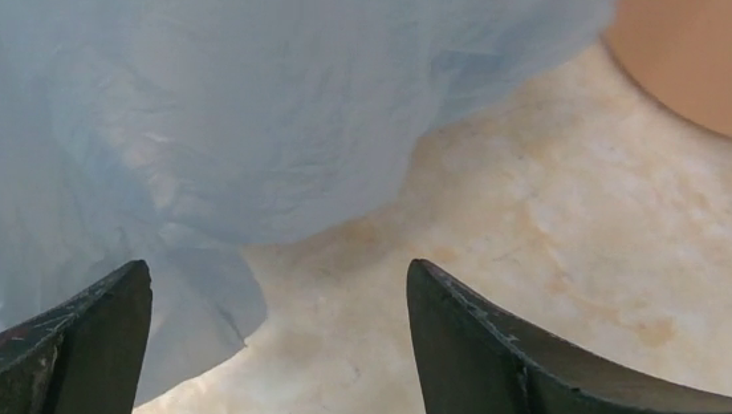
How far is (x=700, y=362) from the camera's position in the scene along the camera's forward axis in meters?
0.312

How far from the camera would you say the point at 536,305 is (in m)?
0.317

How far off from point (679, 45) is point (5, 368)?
309 mm

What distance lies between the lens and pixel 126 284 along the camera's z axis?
119mm

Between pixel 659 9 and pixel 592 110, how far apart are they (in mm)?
68

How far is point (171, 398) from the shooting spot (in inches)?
11.86

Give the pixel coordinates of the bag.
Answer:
[261, 57]

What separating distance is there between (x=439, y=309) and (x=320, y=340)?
0.198 m

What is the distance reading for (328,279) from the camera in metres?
0.318

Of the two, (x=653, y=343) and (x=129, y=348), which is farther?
(x=653, y=343)

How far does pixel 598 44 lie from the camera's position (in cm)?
35.0

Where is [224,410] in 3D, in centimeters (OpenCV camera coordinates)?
(-7.6, 10.9, 30.1)

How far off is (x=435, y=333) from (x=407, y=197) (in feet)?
0.675

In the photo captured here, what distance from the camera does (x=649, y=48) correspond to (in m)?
0.309

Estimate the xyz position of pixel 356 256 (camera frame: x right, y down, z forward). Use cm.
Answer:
(-0.7, 2.7, 32.1)

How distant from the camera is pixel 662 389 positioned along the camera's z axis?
0.254ft

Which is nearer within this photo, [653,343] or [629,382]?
[629,382]

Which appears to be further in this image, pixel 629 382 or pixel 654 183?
pixel 654 183
